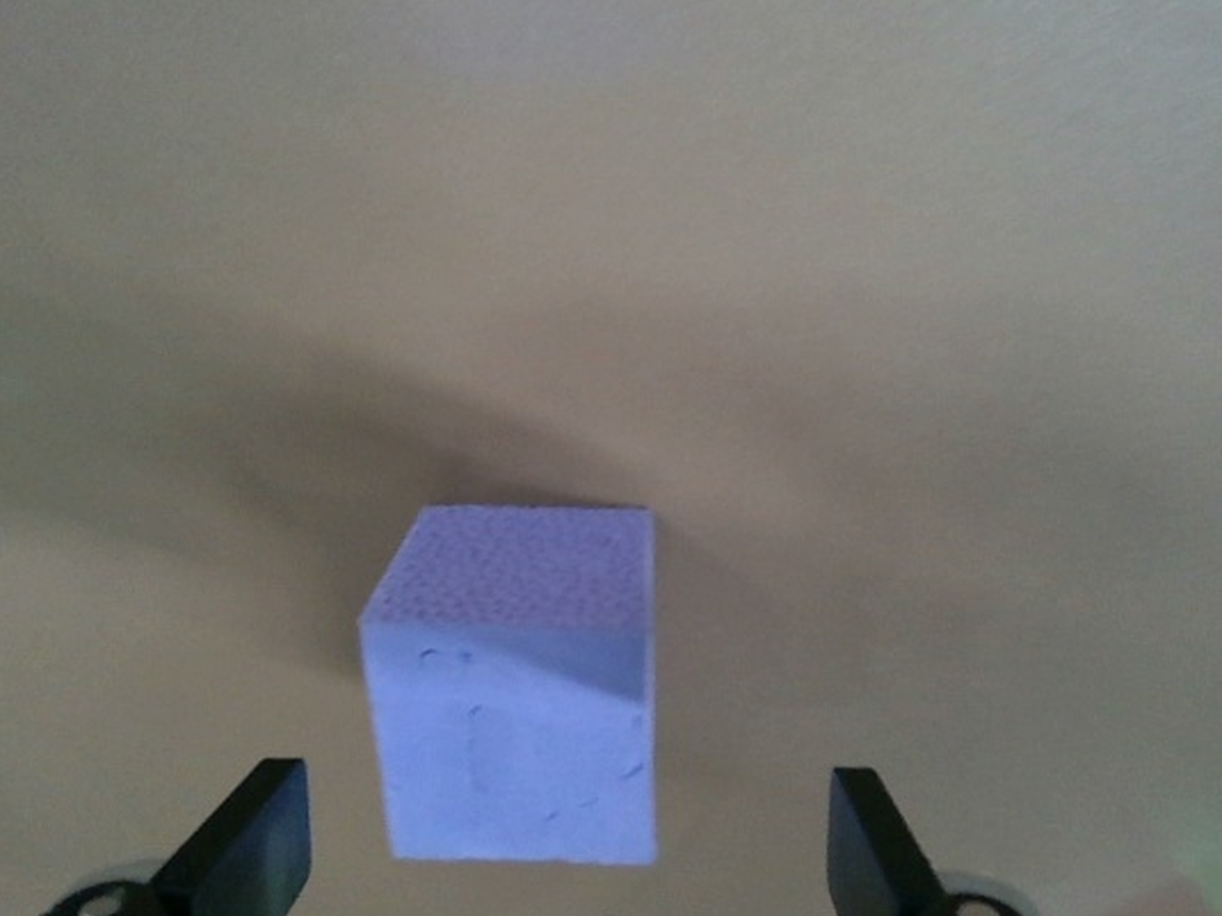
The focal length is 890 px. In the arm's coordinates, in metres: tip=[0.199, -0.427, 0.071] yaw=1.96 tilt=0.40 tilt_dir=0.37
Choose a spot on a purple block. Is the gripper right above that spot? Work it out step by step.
Purple block: pixel (510, 615)
Going straight down, the gripper lands at: (575, 742)
Error right in the image ≈ -0.012 m
Error up in the image ≈ 0.026 m
Image right, in the arm's axes = (cos(yaw), sin(yaw)) = (cos(1.96), sin(1.96)) = (-0.379, 0.925)
Image up, in the arm's axes = (-sin(yaw), cos(yaw)) = (-0.925, -0.379)
Move = error right × image right + error up × image up = -0.012 × (-0.379, 0.925) + 0.026 × (-0.925, -0.379) = (-0.020, -0.021) m
New position = tip + move = (0.199, -0.427) + (-0.020, -0.021) = (0.179, -0.448) m
Distance to move = √((-0.020)² + (-0.021)²) = 0.029 m
Lined up (within 0.02 m)? 0.029 ≥ 0.02, so no
